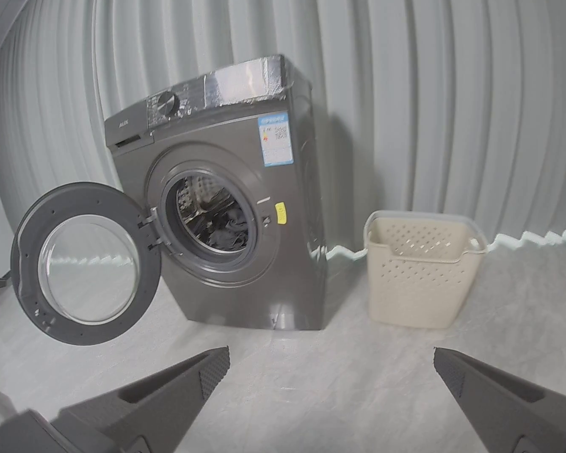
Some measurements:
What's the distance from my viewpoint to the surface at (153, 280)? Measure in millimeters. About 678 millimeters.
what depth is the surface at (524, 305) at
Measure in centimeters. 53.6 centimeters.
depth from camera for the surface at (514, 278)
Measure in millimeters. I'd estimate 674 millimeters.
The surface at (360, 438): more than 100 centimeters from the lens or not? No.
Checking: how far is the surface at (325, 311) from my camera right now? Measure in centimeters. About 83.8 centimeters from the camera.
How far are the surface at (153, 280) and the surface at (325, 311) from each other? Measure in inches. Around 25.2 inches, point to point.
